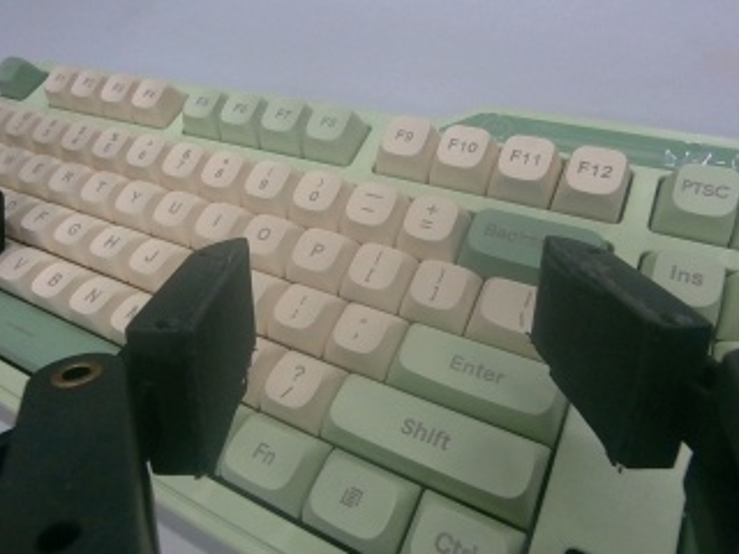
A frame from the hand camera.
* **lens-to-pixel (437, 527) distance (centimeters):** 10.3
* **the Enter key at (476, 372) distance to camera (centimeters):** 11.9
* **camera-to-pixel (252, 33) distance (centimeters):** 29.5
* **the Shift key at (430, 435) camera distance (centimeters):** 11.3
